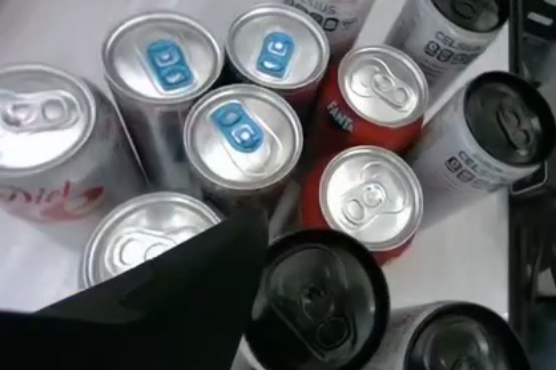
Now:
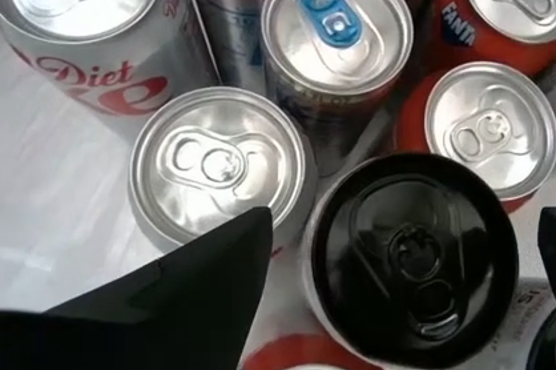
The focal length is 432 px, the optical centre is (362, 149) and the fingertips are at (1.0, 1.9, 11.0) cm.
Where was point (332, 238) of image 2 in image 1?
[256, 300]
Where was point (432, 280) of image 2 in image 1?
[330, 318]
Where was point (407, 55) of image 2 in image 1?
[300, 151]
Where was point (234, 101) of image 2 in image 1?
[166, 203]
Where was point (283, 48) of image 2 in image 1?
[203, 158]
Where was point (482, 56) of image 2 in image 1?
[360, 140]
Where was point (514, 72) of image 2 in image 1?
[384, 151]
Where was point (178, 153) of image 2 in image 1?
[123, 252]
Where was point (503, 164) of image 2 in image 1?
[384, 221]
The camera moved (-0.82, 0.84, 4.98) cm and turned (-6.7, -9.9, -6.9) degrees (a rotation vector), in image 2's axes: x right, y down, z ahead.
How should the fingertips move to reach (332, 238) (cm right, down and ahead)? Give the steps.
Same point in image 1: (256, 300)
Lens distortion: small, but the point shifts too little to triangulate reliably
Depth by eye ~ 11.1 cm
Right of the camera = (x - centre x) * depth / focal length = (332 - 362) * 11.1 / 432 = -0.8 cm
Down from the camera = (y - centre y) * depth / focal length = (238 - 149) * 11.1 / 432 = 2.3 cm
Offset = (right, down, depth) - fingertips = (-0.8, 2.3, 11.1) - (1.0, 1.9, 11.0) = (-1.8, 0.4, 0.1) cm
Would the fingertips close on that exact spot? yes
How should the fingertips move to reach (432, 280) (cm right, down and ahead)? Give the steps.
Same point in image 1: (330, 318)
Lens distortion: small
Without the rotation = (330, 318) rotated by (6.7, 9.9, 6.9) degrees = (388, 261)
Parallax in x = 388 - 432 = -44 px
Pixels from centre = 388 - 362 = 26 px
Depth = (focal length * move right - pixels from centre * move ahead) / parallax = (432 * (-0.82) - 26 * 4.98) / (-44) = (-354.24 - 129.48) / (-44) = -483.72 / (-44) = 11.0 cm
Right of the camera = (x - centre x) * depth / focal length = (432 - 362) * 11.0 / 432 = 1.8 cm
Down from the camera = (y - centre y) * depth / focal length = (280 - 149) * 11.0 / 432 = 3.3 cm
Offset = (right, down, depth) - fingertips = (1.8, 3.3, 11.0) - (1.0, 1.9, 11.0) = (0.8, 1.4, 0.0) cm
Would the fingertips close on that exact spot? maybe
